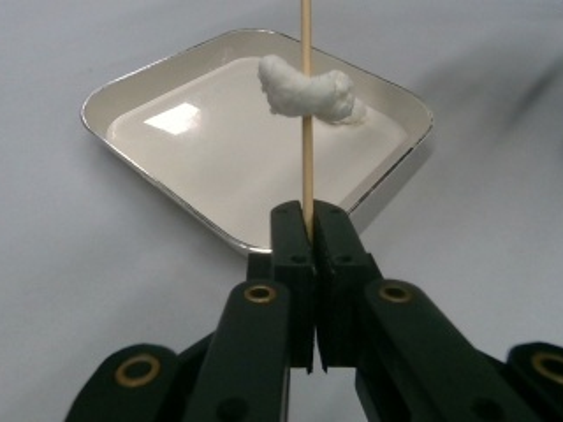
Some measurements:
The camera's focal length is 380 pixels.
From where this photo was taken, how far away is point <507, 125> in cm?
24.9
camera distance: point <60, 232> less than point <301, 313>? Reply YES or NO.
NO
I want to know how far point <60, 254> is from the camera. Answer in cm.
15.5
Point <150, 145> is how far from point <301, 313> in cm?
15.5
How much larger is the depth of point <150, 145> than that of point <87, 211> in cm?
3.1
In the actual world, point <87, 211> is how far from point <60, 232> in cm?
1.5
